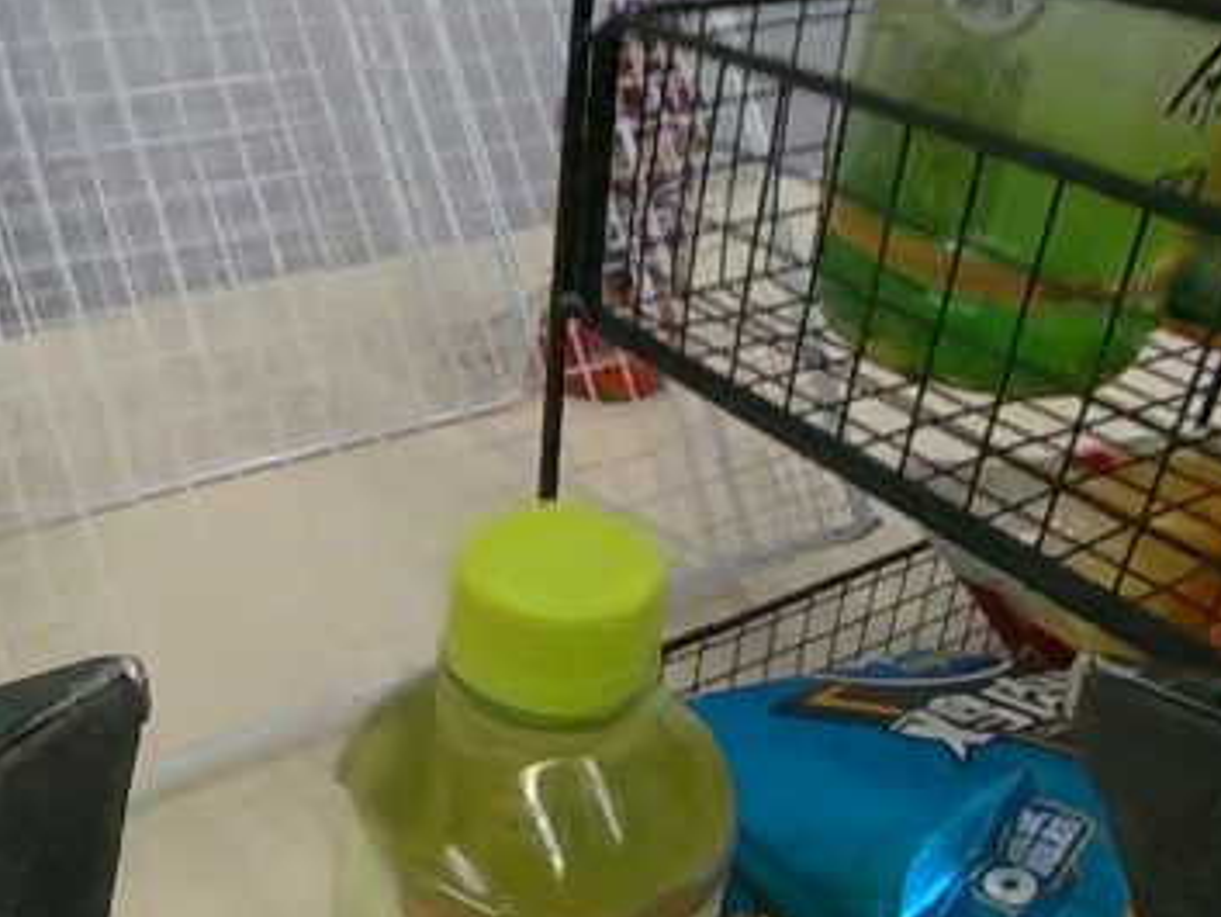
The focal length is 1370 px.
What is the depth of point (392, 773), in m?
0.201
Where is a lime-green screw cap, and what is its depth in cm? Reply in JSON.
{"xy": [555, 586], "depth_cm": 18.4}
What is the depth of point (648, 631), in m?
0.186
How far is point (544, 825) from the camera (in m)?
0.191
